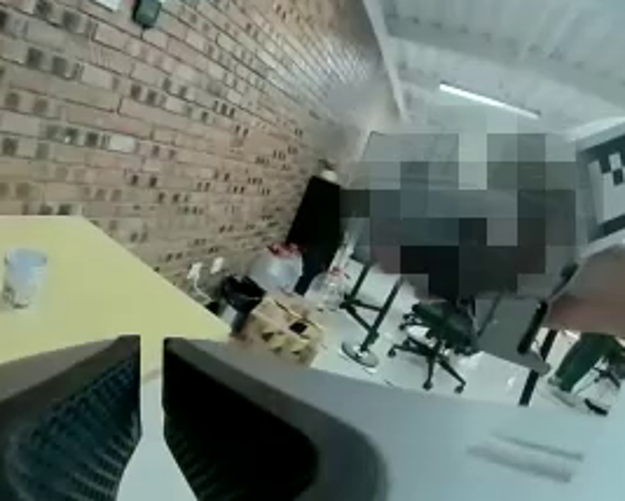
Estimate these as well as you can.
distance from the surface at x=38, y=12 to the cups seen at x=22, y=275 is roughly 63 cm
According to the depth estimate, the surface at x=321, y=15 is 194 cm from the camera.
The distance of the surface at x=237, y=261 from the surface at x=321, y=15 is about 164 cm.
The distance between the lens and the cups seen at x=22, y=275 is 43 cm.
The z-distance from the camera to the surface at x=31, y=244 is 64 cm.
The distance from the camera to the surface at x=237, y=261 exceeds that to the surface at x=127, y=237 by 114 cm.
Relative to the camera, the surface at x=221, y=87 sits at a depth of 133 cm.
